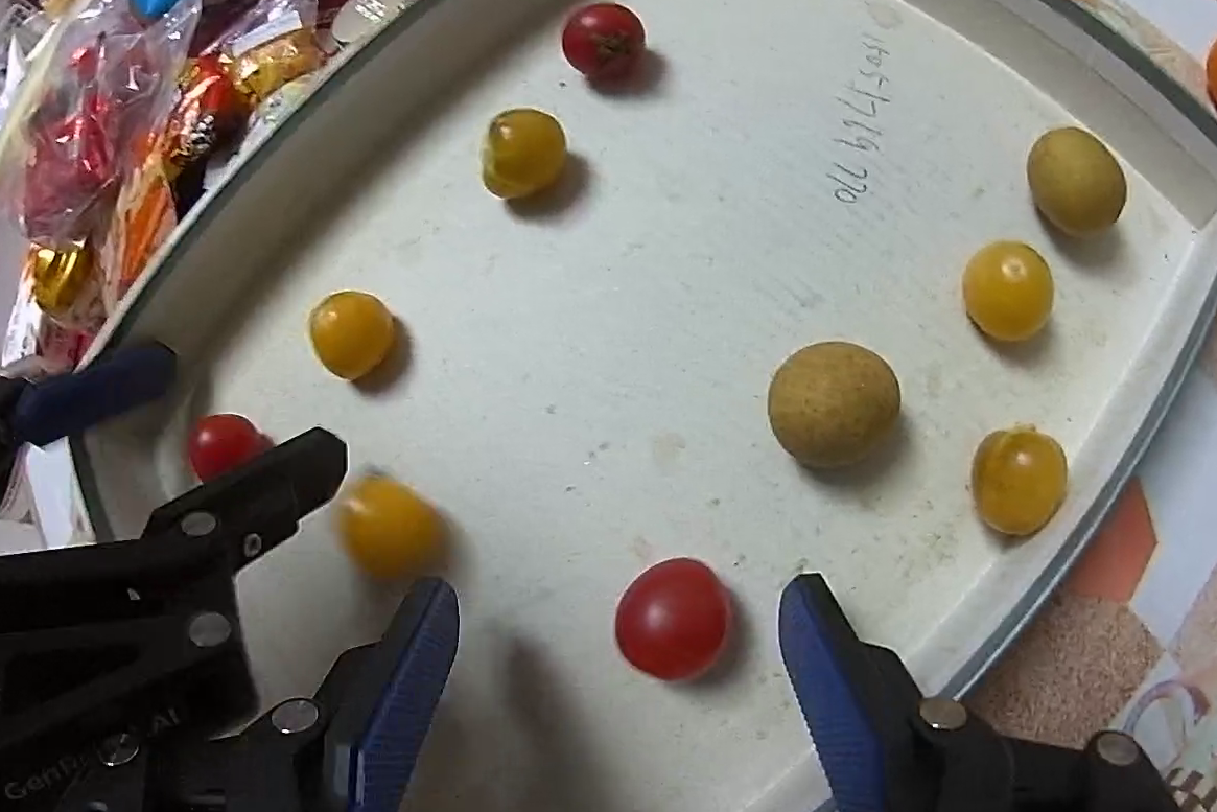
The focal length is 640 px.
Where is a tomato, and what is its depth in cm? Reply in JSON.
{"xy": [675, 610], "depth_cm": 11.4}
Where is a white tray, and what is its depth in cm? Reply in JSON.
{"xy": [577, 398], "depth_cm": 14.6}
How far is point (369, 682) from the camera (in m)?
0.081
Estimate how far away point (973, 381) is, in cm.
12.8
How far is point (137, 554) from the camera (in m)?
0.085
